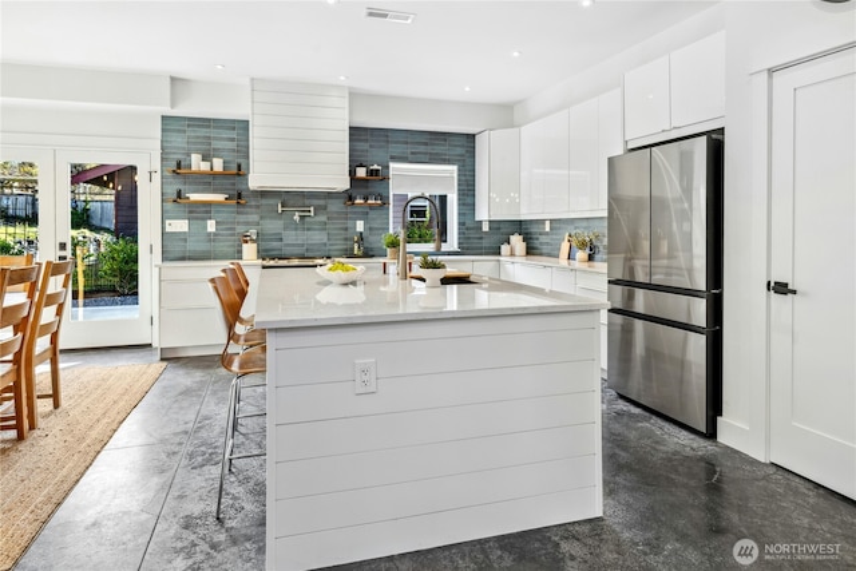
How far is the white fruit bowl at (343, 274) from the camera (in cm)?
285.9
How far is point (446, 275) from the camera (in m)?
3.259
